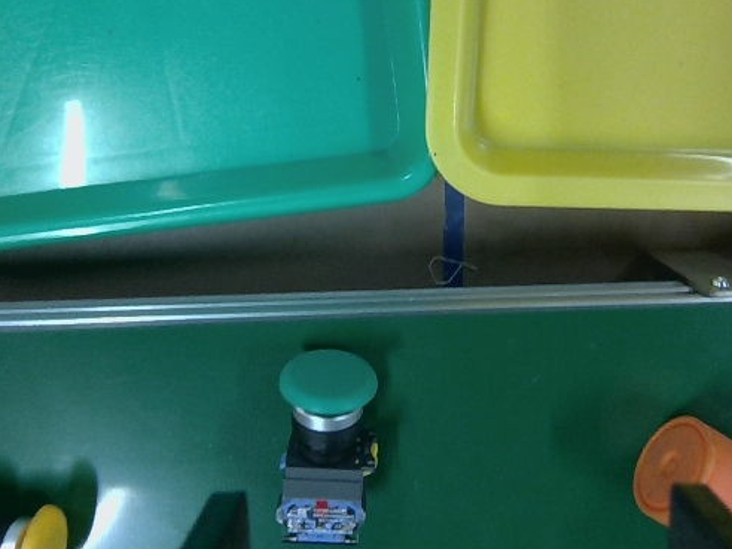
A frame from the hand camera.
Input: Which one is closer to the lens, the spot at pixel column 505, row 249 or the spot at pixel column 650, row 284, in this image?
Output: The spot at pixel column 650, row 284.
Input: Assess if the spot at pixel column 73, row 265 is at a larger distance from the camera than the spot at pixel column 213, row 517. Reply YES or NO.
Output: YES.
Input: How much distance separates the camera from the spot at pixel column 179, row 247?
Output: 35.2cm.
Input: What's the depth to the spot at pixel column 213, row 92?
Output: 32.6cm.
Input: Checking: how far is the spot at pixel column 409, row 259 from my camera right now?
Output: 35.3cm.
